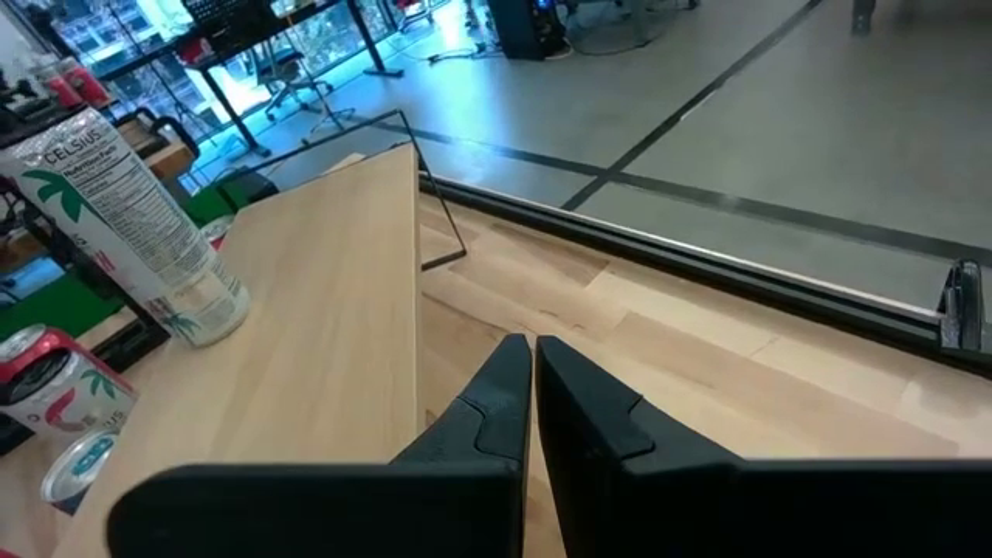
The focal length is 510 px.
Give the along-axis distance from the fingertip plane to the slim can @ (64, 397). Roughly is fine. 184mm.
how far left-right is the slim can @ (64, 397) relative to the hand
Roughly is fine. Left by 295mm.
vertical offset of the slim can @ (64, 397) from the tool axis in the gripper's own frame? Roughly is fine. Down by 138mm.
